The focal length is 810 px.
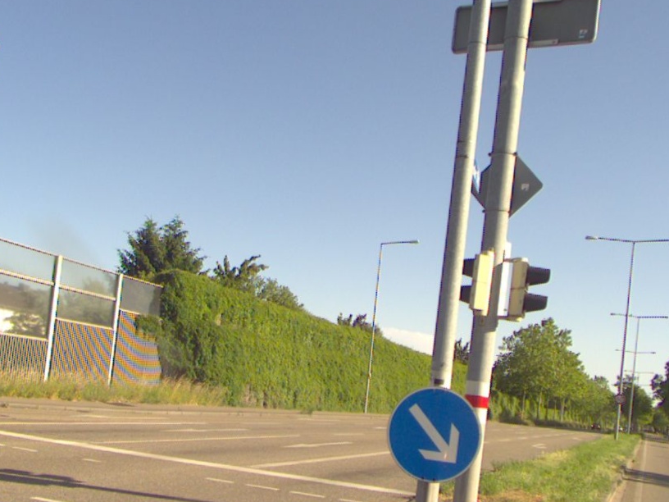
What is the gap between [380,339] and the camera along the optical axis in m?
65.6

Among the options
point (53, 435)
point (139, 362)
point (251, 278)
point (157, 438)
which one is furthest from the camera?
point (251, 278)

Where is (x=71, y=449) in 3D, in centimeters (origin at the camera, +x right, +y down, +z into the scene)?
(-456, 328, 1343)

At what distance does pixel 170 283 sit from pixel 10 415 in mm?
16772

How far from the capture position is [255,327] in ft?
143

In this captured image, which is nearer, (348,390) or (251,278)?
(251,278)

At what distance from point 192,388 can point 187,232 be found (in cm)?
1929

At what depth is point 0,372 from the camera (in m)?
26.6

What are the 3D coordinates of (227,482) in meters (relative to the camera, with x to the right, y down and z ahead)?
(-1.50, 3.13, 11.03)

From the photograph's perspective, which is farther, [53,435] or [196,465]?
[53,435]

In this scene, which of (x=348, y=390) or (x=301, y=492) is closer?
(x=301, y=492)

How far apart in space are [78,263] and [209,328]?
8355mm

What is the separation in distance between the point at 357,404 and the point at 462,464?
50700mm

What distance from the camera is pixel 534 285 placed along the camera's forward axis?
340 inches

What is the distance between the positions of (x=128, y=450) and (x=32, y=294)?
16.1 meters

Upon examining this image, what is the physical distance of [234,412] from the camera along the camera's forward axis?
1382 inches

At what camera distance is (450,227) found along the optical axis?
696 cm

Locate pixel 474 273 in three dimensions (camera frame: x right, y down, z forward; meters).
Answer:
(1.40, 0.23, 8.38)

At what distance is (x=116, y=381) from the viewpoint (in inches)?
1308

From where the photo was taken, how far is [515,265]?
8.66 m

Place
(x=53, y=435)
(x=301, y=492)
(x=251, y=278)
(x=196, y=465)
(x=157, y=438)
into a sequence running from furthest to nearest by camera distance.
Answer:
(x=251, y=278) → (x=157, y=438) → (x=53, y=435) → (x=196, y=465) → (x=301, y=492)

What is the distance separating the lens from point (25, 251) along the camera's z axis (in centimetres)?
2827

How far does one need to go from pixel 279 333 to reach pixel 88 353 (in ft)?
54.6
